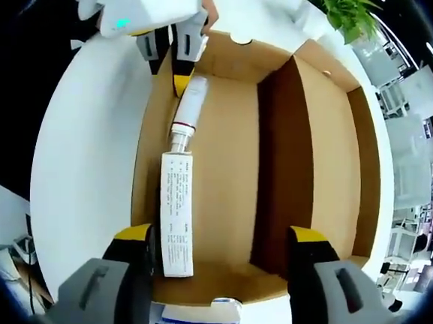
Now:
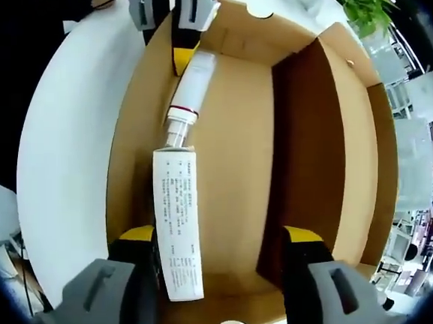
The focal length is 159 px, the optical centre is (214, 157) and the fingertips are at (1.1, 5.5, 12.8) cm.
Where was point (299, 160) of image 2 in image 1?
[280, 163]
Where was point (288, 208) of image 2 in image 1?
[274, 206]
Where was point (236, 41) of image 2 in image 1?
[223, 65]
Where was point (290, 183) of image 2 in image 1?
[273, 182]
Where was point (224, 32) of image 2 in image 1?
[212, 58]
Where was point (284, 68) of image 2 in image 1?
[267, 84]
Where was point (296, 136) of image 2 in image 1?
[277, 142]
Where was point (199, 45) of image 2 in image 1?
[194, 71]
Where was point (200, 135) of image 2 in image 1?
[198, 145]
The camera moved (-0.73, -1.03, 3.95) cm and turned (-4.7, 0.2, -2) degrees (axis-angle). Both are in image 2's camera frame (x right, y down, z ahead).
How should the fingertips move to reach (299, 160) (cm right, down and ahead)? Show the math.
Same point in image 1: (280, 163)
Lens distortion: too large to triangulate
Depth ≈ 15.1 cm
Right of the camera ≈ 9.0 cm
Down from the camera ≈ 0.4 cm
Offset = (right, down, depth) - fingertips = (9.0, 0.4, 15.1) - (1.1, 5.5, 12.8) = (7.9, -5.1, 2.3) cm
If I closed now, would that point be between the fingertips? no
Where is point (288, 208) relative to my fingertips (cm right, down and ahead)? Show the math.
Same point in image 1: (274, 206)
Lens distortion: too large to triangulate
Depth ≈ 15.6 cm
Right of the camera ≈ 8.2 cm
Down from the camera ≈ 5.7 cm
Offset = (right, down, depth) - fingertips = (8.2, 5.7, 15.6) - (1.1, 5.5, 12.8) = (7.1, 0.2, 2.8) cm
If I closed now, would that point be between the fingertips? no
